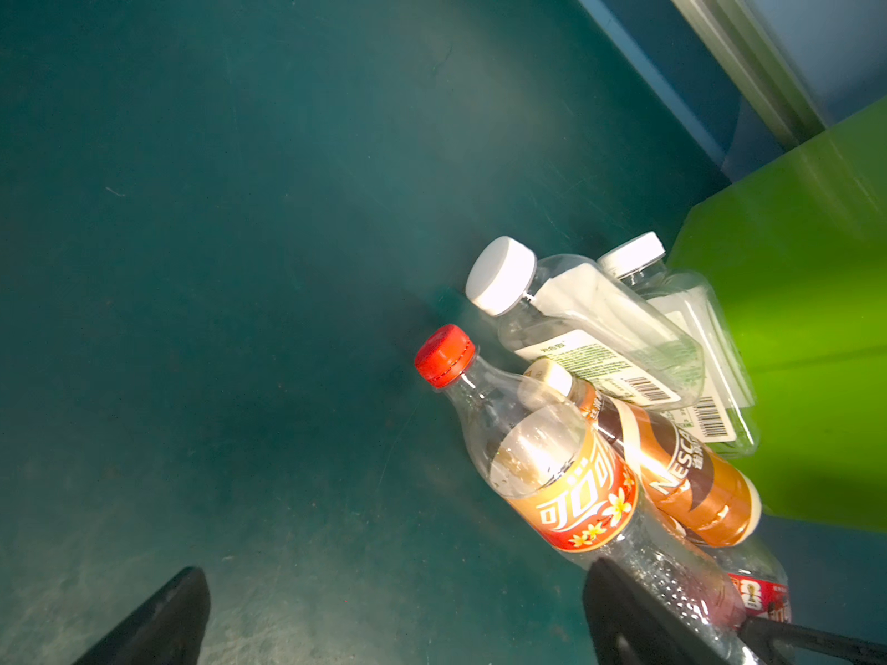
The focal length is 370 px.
(1) What's the horizontal offset of the orange-brown bottle at pixel (694, 486) from the tool tip in this view, in cm? Just the number. Use signs: + is right.
Solution: +17.9
(2) What's the horizontal offset of the orange label at pixel (579, 511) from the tool tip in this view, in cm? Just the number. Positive means right.
Solution: +9.1
(3) How far forward until the jaws are level with the orange label at pixel (579, 511), in cm? Just the number.
Solution: 6.5
